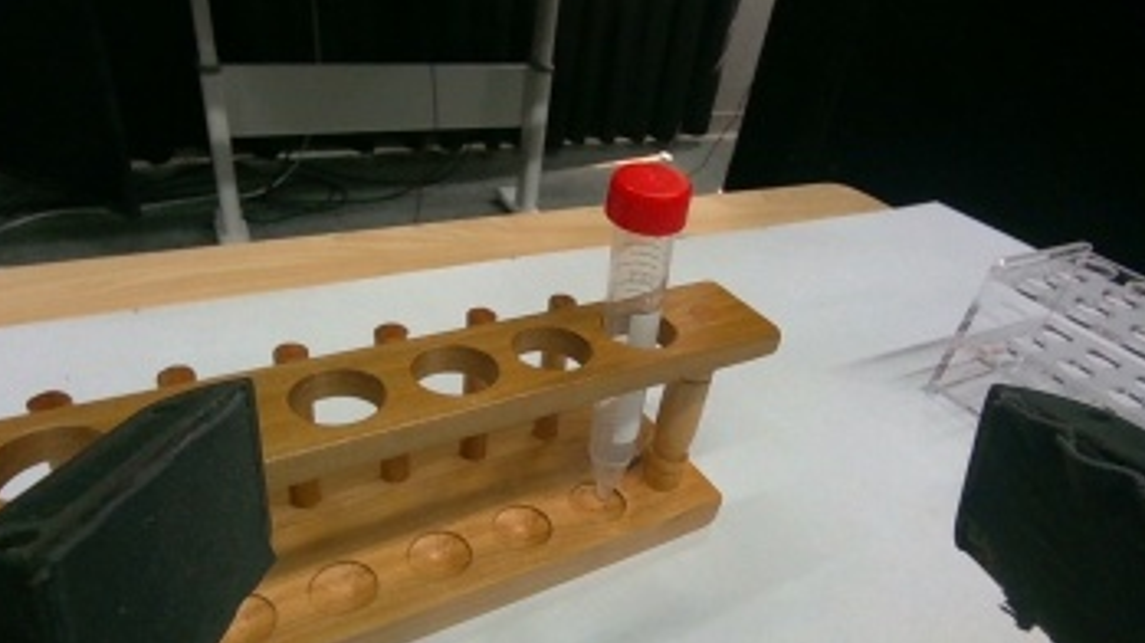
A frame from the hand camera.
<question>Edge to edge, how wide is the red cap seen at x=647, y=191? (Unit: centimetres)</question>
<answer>2.0 cm</answer>
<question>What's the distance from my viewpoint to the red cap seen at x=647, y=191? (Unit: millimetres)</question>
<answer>175 mm</answer>
